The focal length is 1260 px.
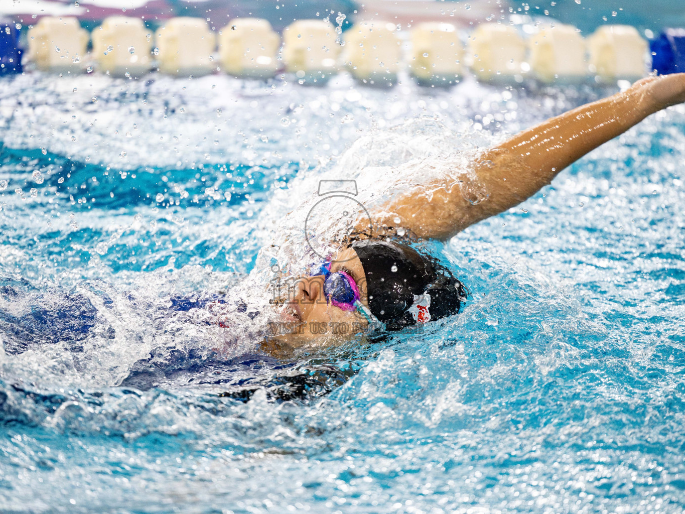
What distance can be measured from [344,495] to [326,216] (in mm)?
1694

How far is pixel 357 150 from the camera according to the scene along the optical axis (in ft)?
18.0

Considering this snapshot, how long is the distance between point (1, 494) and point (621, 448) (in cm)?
164

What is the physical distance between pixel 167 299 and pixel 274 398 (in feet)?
3.73

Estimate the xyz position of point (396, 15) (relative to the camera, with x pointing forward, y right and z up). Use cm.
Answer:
(1453, 63, 279)

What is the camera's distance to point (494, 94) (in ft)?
37.7

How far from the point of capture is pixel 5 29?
11.6 m

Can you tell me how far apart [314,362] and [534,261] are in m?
2.48

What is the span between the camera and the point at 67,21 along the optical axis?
40.2 ft

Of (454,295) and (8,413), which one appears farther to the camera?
(454,295)

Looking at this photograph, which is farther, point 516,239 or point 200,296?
point 516,239

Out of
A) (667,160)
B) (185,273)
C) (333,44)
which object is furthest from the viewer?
(333,44)

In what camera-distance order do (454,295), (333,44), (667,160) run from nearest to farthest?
(454,295), (667,160), (333,44)

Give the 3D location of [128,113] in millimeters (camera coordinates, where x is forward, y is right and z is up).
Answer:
(9490, -1616, 1084)

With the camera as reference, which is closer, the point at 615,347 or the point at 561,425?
the point at 561,425

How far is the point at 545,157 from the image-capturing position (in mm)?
3769

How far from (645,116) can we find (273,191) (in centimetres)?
367

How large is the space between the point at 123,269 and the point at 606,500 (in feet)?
10.7

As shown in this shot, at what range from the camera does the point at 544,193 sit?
7715 millimetres

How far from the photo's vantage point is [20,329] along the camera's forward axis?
3945 millimetres

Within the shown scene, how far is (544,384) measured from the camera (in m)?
3.94

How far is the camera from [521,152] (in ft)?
12.6

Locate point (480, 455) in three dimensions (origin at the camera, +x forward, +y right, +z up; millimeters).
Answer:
(3317, 363, -524)
